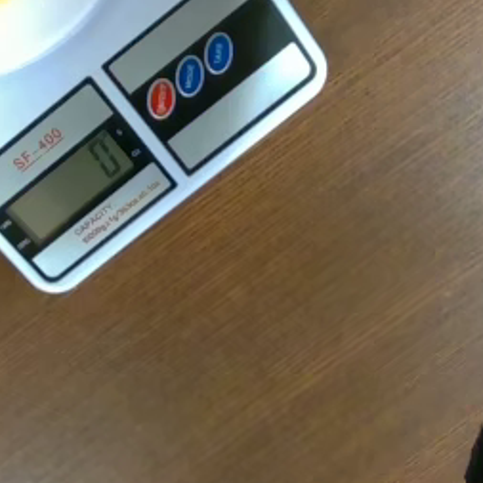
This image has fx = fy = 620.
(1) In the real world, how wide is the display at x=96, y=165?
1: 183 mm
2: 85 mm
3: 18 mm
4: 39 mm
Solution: 3
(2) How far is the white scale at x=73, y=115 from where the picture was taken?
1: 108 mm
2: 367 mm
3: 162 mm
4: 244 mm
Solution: 4
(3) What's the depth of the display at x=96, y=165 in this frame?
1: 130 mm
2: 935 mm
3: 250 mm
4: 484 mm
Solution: 3
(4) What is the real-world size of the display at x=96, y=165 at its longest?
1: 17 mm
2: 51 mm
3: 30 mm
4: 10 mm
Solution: 2
